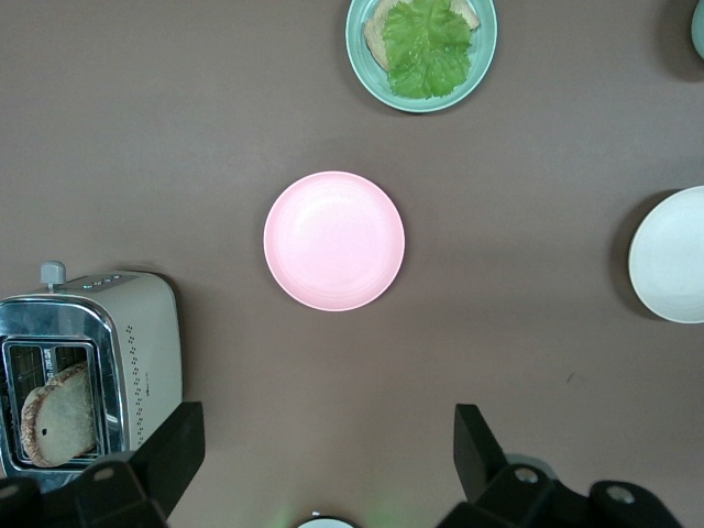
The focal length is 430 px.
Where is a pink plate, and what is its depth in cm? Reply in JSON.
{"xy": [333, 230], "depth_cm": 61.8}
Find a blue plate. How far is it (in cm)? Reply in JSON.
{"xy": [372, 76], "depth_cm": 57.0}
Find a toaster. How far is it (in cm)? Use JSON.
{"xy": [113, 319], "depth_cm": 47.9}
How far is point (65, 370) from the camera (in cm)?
48.1
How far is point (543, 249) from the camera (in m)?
0.619
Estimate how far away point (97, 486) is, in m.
0.099
